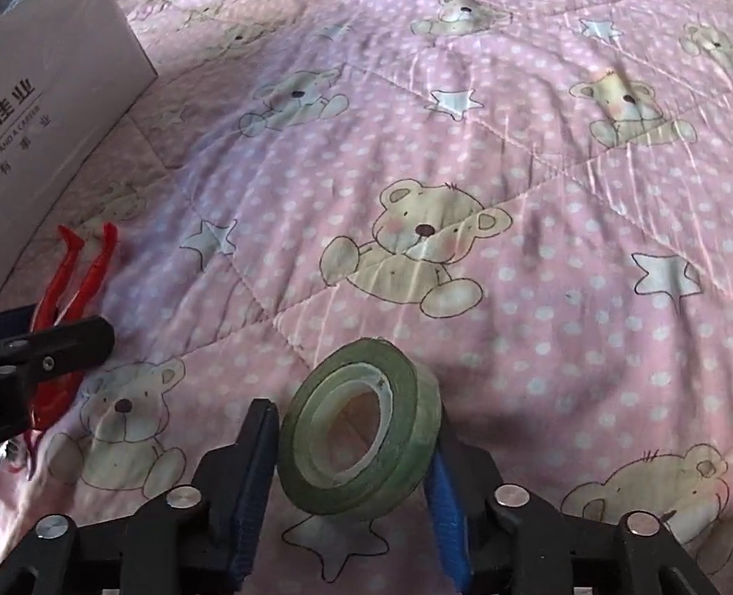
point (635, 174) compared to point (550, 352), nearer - Point (550, 352).
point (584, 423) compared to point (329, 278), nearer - Point (584, 423).
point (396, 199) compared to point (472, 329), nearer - Point (472, 329).
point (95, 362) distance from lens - 15.6 centimeters.
